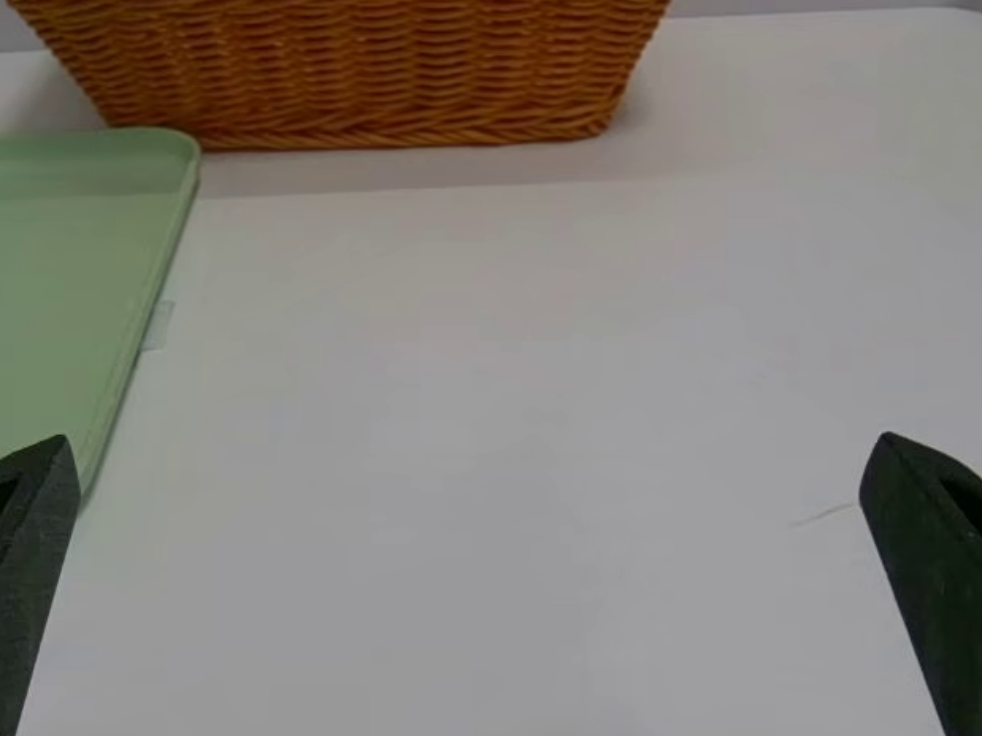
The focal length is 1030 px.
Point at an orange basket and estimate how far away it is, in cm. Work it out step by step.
Location: (253, 40)
Edge pixels: (45, 42), (646, 42)
Size in the image = 646 - 45 = 601 px
Real size: about 24.2 cm
Distance = focal length * real size / size in the image = 1030 * 24.2 / 601 = 41.5 cm
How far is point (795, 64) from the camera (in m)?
0.50
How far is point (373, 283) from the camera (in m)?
0.36
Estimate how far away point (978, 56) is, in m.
0.50
